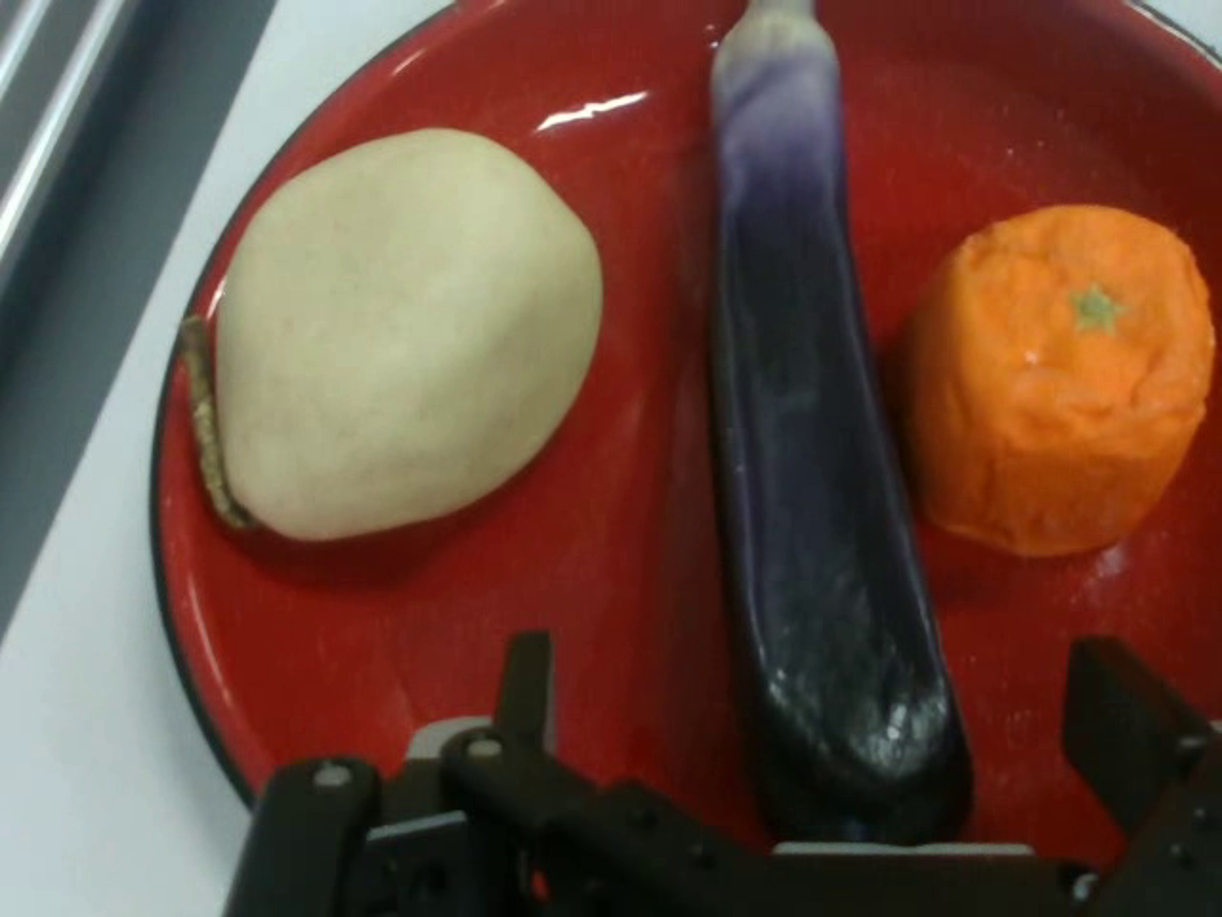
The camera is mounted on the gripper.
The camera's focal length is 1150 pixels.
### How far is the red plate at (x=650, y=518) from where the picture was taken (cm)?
In this image, the depth of the red plate at (x=650, y=518) is roughly 26 cm.

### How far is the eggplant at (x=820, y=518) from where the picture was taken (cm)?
In this image, the depth of the eggplant at (x=820, y=518) is roughly 21 cm.

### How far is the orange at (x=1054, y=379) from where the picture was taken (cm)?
In this image, the depth of the orange at (x=1054, y=379) is roughly 20 cm.

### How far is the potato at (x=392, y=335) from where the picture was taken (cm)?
In this image, the depth of the potato at (x=392, y=335) is roughly 21 cm.

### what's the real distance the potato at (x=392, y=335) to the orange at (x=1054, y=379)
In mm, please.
The 3D distance between the potato at (x=392, y=335) and the orange at (x=1054, y=379) comes to 117 mm.

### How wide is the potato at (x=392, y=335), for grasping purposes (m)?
The potato at (x=392, y=335) is approximately 0.09 m in width.

